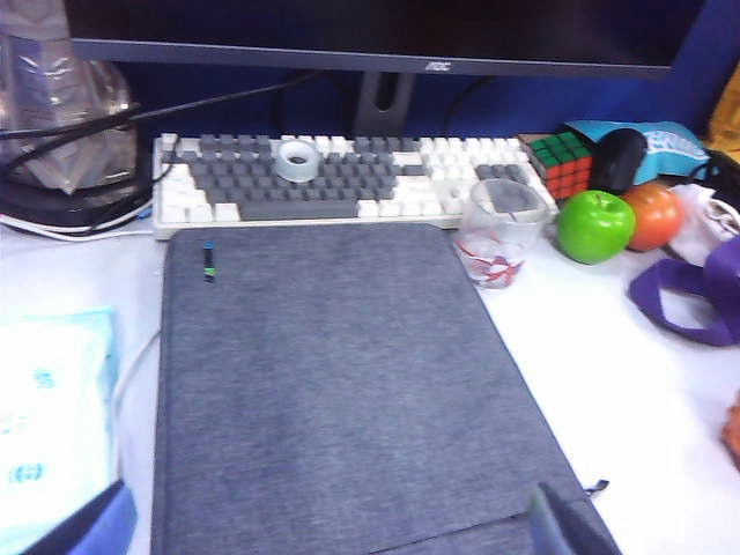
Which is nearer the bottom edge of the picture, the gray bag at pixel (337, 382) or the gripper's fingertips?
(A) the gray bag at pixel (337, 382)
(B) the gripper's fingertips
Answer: B
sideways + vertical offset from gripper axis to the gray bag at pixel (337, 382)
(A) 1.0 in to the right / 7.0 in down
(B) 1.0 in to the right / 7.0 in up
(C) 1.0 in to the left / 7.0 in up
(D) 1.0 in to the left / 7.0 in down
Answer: D
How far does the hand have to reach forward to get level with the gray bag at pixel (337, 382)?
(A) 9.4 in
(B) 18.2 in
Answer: A
